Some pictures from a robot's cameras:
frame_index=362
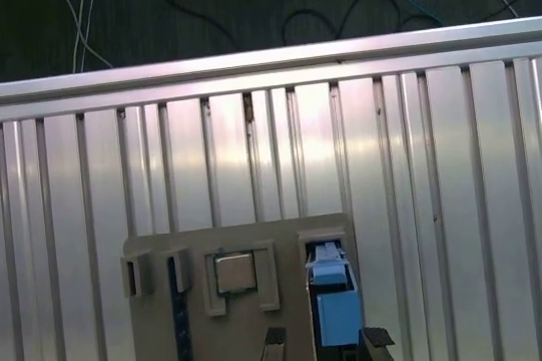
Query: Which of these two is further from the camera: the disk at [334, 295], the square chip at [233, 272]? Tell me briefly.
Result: Looks like the square chip.
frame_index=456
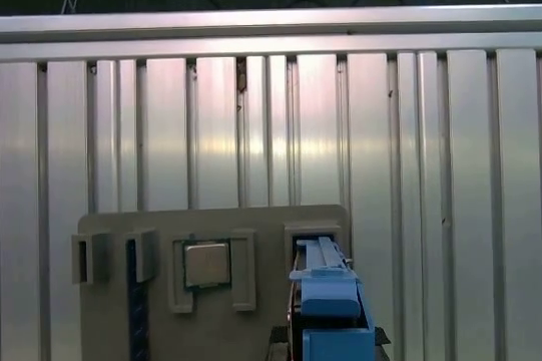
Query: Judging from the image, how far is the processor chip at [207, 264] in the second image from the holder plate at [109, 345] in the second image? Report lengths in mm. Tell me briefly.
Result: 101 mm or so.
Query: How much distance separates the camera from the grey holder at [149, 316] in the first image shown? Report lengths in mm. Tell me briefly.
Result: Estimated at 357 mm.
